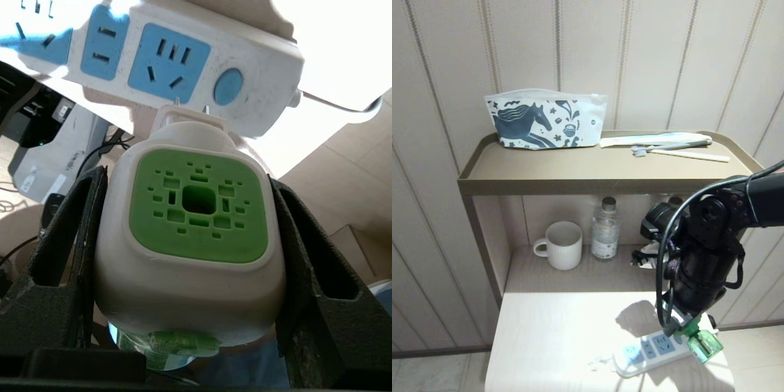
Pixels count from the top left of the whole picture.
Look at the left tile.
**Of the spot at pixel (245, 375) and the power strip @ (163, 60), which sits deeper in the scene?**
Measured from the camera, the farther of the spot at pixel (245, 375) and the power strip @ (163, 60) is the spot at pixel (245, 375).

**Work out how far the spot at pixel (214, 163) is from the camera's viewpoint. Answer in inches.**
In camera coordinates, the spot at pixel (214, 163) has a depth of 3.8 inches.

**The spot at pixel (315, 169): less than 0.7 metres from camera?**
No

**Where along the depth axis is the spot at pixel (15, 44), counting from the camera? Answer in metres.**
From where the picture was taken, the spot at pixel (15, 44) is about 0.190 metres away.

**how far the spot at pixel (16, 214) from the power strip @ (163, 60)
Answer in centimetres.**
distance from the spot at pixel (16, 214) to the power strip @ (163, 60) is roughly 119.2 centimetres

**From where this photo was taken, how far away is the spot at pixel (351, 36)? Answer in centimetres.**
The spot at pixel (351, 36) lies at roughly 21.0 centimetres from the camera.

